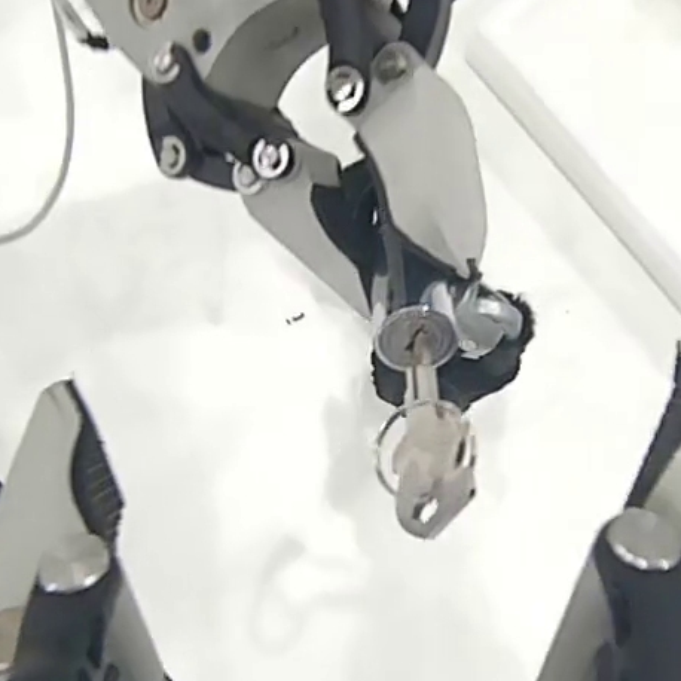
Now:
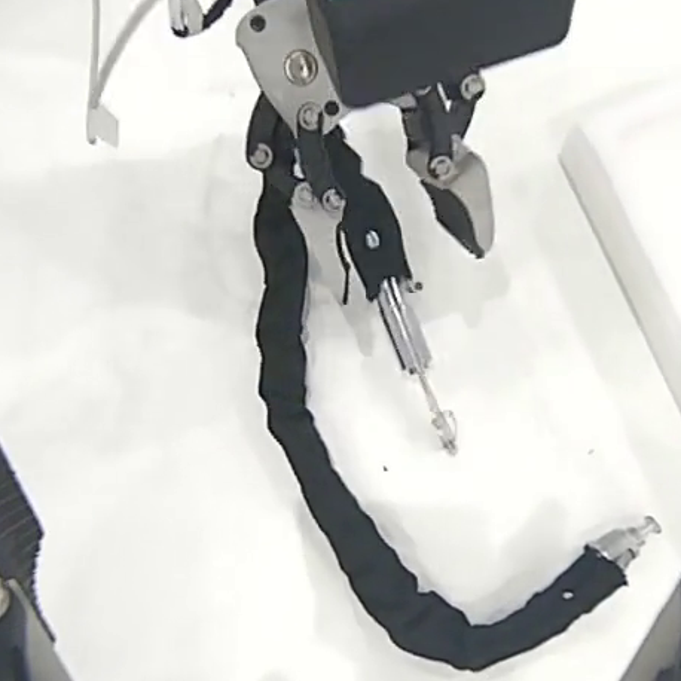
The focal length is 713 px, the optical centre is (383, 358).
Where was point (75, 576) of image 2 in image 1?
[175, 555]
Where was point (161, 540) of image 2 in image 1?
[236, 502]
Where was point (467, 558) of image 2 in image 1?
[493, 432]
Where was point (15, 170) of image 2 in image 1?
out of view
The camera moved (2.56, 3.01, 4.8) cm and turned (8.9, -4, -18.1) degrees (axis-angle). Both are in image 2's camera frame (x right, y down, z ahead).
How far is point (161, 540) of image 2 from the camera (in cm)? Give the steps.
Same point in image 1: (236, 502)
Lens distortion: small
Without the rotation = (236, 502) rotated by (-8.9, 4, 18.1) degrees = (226, 570)
Shift in x = 226 − 161 = 65 px
Pixels from centre = 226 − 383 = -157 px
Depth = (focal length × move right − pixels from centre × move ahead) / shift = (713 × 2.56 − (-157) × 4.8) / 65 = (1825.28 − (-753.6)) / 65 = 2578.88 / 65 = 39.7 cm
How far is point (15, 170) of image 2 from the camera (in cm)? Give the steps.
Same point in image 1: out of view, so can't triangulate
Depth by eye ≈ 45.0 cm
